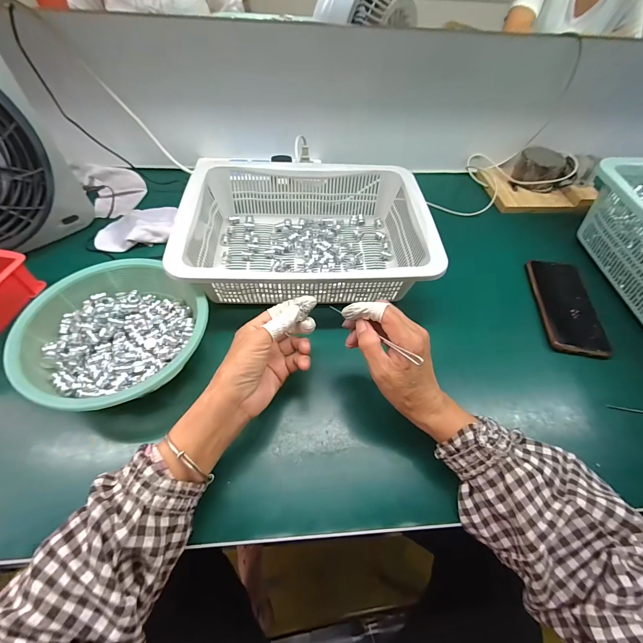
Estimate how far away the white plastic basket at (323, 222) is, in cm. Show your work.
Edge pixels: (165, 247), (448, 260)
Real size ~ 41.8 cm
Size in the image = sqrt((448 - 165)**2 + (260 - 247)**2) = 283 px
Focal length ~ 310 px
Depth = focal length * real size / size in the image = 310 * 41.8 / 283 = 45.8 cm
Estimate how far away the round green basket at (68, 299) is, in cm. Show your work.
Edge pixels: (6, 375), (205, 295)
Real size ~ 24.3 cm
Size in the image = sqrt((205 - 6)**2 + (375 - 295)**2) = 214 px
Depth = focal length * real size / size in the image = 310 * 24.3 / 214 = 35.2 cm
